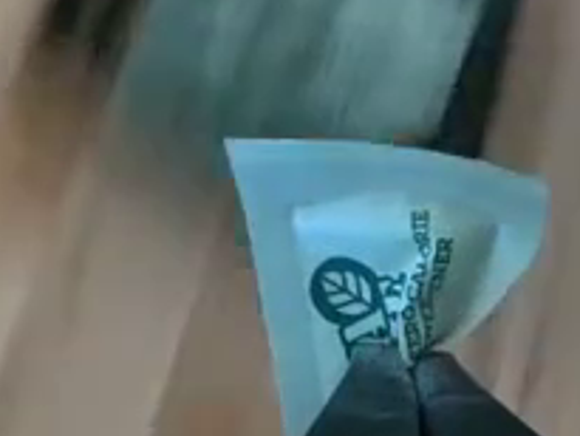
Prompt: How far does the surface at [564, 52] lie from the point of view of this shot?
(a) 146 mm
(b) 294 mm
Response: b

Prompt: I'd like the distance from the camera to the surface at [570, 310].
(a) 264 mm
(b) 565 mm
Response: a

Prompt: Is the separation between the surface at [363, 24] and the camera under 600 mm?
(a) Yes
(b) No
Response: a

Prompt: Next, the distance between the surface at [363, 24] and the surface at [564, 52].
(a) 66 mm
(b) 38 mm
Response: a

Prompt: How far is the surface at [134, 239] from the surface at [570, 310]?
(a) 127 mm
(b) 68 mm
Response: a

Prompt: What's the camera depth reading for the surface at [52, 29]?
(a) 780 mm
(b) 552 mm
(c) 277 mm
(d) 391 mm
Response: c

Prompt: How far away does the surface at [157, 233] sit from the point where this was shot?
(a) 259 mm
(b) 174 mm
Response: a

